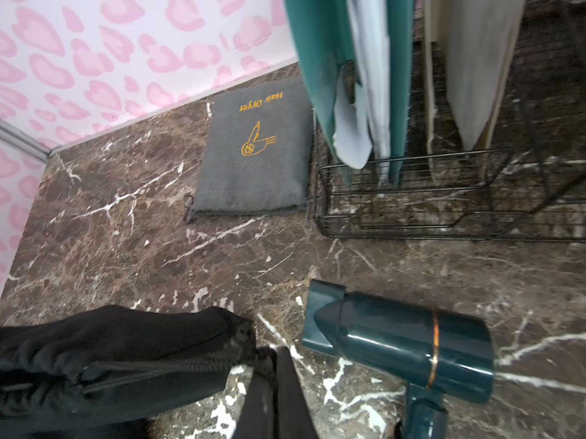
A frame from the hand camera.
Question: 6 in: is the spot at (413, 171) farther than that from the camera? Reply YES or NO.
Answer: YES

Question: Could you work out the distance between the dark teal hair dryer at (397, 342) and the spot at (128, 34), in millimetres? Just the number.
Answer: 603

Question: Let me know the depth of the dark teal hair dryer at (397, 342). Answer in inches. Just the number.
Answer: 9

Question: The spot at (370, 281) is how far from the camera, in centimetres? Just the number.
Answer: 31

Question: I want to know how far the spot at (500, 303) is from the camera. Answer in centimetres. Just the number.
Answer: 27

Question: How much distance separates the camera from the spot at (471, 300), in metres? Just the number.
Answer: 0.28

